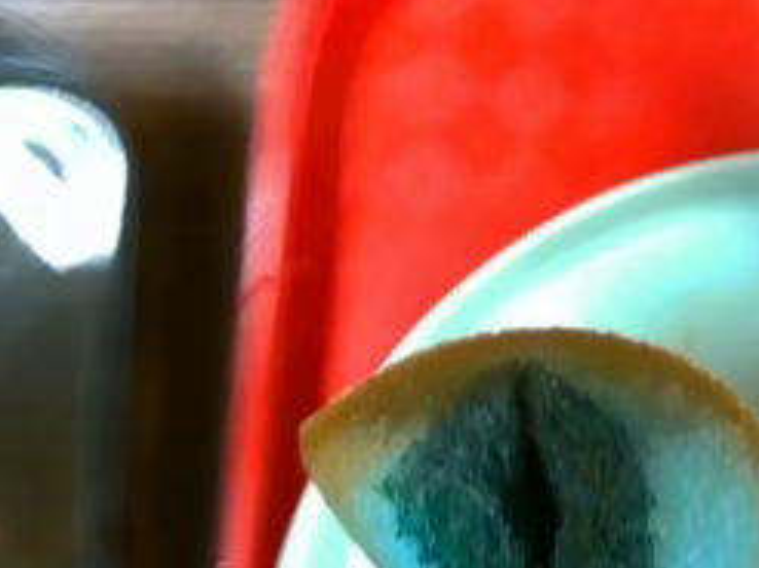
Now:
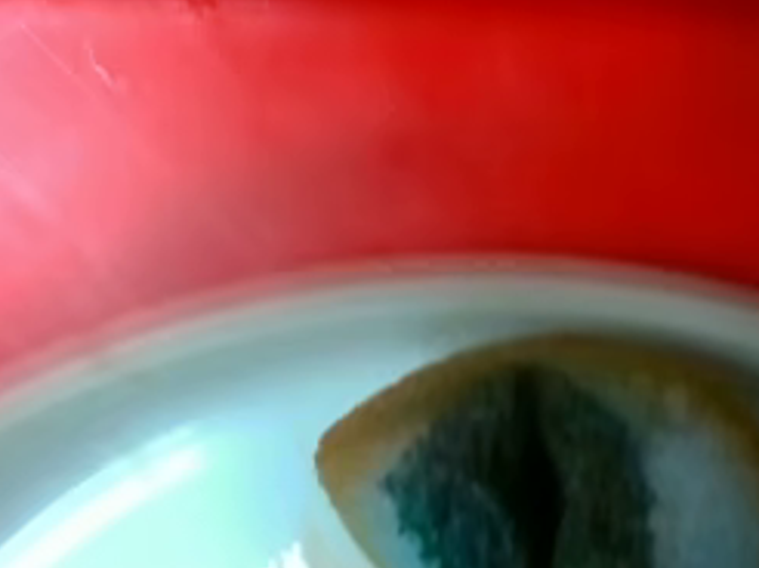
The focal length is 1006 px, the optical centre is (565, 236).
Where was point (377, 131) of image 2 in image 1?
[743, 41]
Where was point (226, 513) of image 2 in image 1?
[656, 249]
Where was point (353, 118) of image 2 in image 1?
[730, 32]
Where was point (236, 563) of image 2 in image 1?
[658, 278]
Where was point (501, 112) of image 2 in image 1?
out of view
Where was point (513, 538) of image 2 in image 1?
on the gripper
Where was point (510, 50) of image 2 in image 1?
out of view
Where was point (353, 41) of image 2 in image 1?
out of view
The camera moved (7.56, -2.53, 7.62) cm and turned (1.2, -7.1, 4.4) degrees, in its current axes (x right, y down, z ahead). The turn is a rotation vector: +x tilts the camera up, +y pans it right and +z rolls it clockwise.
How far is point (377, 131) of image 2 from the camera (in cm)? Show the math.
Same point in image 1: (743, 41)
Lens distortion: small
With the camera's turn undone = (743, 41) rotated by (-1.2, 7.1, -4.4) degrees = (859, 39)
Shift in x = 859 − 377 = 482 px
Pixels from centre = 859 − 565 = 294 px
Depth = (focal length × move right − pixels from centre × move ahead) / shift = (1006 × 7.56 − 294 × 7.62) / 482 = (7605.36 − 2240.28) / 482 = 5365.08 / 482 = 11.1 cm
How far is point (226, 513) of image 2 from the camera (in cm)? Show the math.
Same point in image 1: (656, 249)
Lens distortion: small
With the camera's turn undone = (656, 249) rotated by (-1.2, 7.1, -4.4) degrees = (785, 259)
Shift in x = 785 − 226 = 559 px
Pixels from centre = 785 − 565 = 220 px
Depth = (focal length × move right − pixels from centre × move ahead) / shift = (1006 × 7.56 − 220 × 7.62) / 559 = (7605.36 − 1676.4) / 559 = 5928.96 / 559 = 10.6 cm
